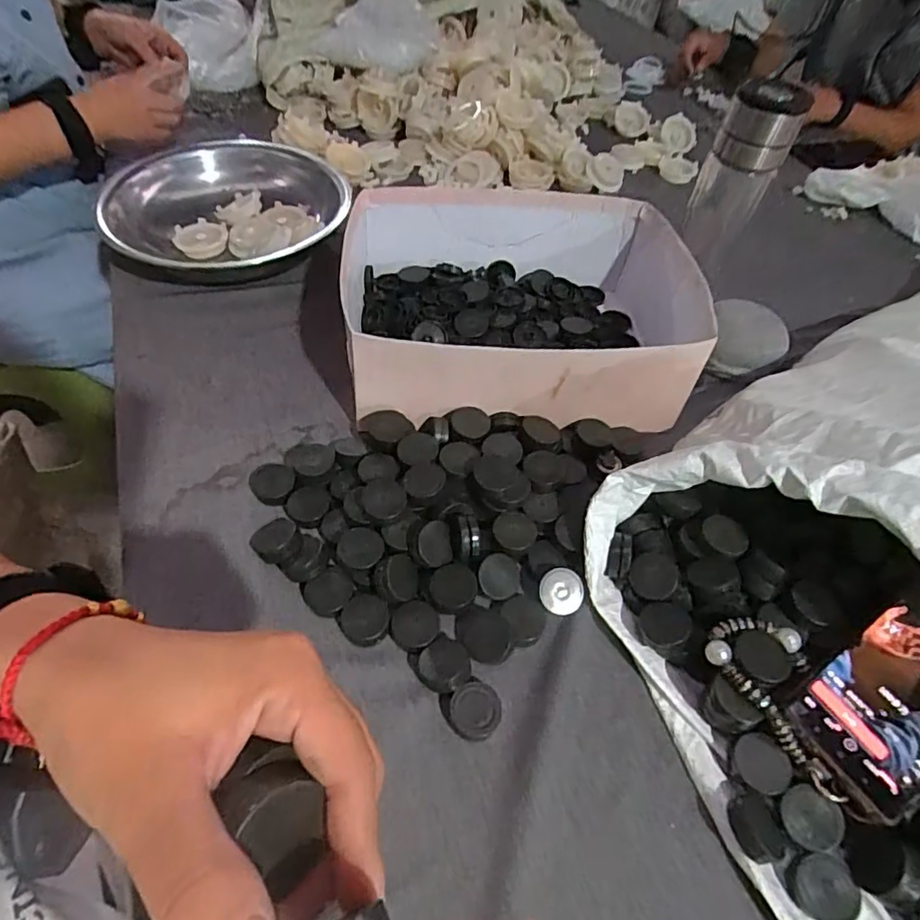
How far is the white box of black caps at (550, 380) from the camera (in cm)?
55.0
